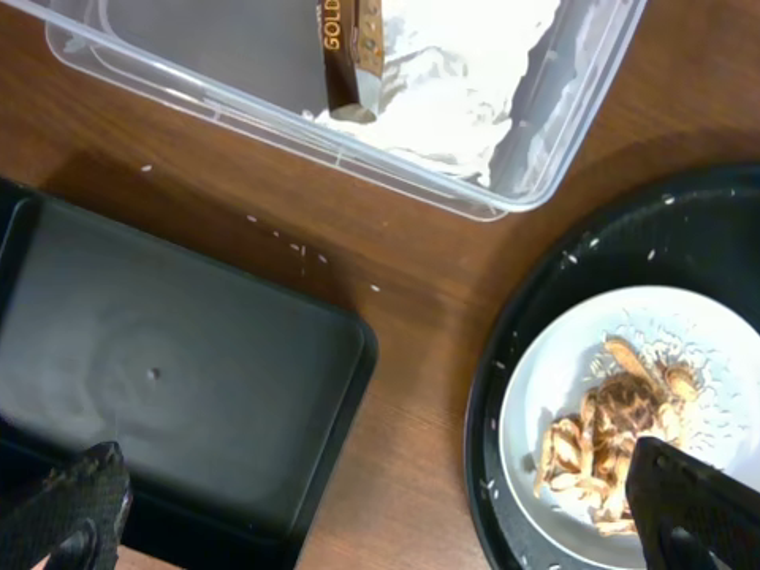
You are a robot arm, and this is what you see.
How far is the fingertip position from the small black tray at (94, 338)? 32 cm.
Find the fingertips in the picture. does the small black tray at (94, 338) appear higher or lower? Higher.
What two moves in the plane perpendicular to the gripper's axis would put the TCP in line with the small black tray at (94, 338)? 20 cm left / 11 cm down.
